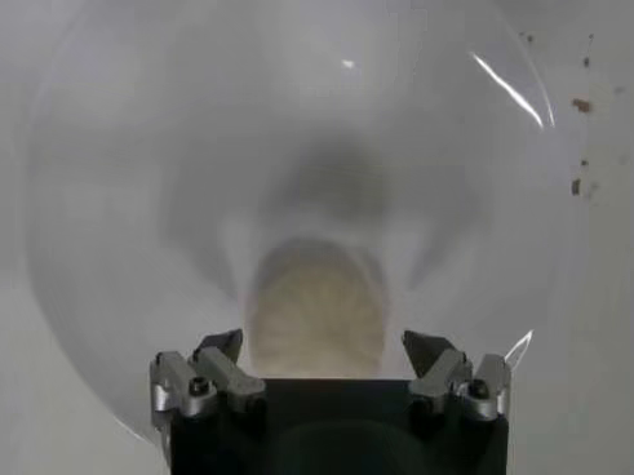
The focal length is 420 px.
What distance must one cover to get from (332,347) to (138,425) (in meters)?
0.116

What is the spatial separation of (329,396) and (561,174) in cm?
20.9

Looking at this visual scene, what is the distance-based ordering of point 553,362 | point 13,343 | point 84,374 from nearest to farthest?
point 84,374
point 13,343
point 553,362

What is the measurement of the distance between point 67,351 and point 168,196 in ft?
0.322

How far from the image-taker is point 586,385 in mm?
295

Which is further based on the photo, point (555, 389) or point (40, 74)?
point (555, 389)

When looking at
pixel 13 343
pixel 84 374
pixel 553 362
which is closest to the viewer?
pixel 84 374

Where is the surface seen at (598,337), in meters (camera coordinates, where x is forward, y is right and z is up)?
(0.296, 0.194, -0.069)

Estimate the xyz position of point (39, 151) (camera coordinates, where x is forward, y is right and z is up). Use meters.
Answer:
(0.217, -0.147, 0.045)

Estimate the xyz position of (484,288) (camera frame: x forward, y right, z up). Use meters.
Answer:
(0.276, 0.108, -0.033)

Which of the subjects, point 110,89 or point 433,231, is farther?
point 433,231

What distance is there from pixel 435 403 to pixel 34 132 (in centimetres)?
23.1

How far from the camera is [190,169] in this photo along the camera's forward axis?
0.246 meters

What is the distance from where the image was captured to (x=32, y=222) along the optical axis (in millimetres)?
216

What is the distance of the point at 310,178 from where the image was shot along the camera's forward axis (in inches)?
10.19

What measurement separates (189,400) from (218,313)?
0.112 meters

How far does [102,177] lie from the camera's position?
23.1 cm

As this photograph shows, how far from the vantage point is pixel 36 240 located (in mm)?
216

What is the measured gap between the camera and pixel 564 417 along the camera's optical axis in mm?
293

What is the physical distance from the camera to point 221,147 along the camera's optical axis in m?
0.249

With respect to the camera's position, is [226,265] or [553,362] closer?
[226,265]

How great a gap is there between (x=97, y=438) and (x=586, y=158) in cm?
36.2

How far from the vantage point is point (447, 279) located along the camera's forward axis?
0.274 m
